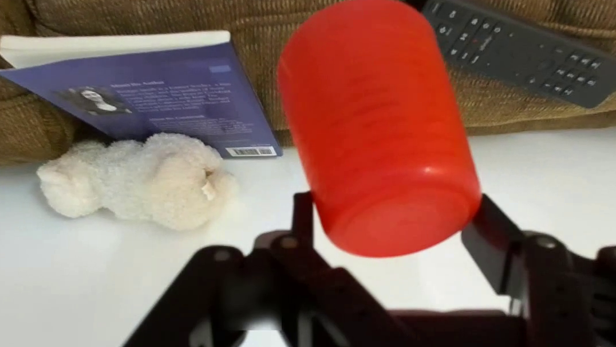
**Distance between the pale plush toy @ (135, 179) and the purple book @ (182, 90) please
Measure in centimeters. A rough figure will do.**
10

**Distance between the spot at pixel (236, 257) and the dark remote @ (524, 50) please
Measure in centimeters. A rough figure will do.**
28

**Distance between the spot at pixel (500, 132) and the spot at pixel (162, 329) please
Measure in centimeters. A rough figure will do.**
48

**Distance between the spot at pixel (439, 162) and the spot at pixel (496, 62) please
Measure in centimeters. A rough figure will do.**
21

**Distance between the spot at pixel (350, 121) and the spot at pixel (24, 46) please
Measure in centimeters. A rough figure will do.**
24

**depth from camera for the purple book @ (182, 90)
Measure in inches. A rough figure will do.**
13

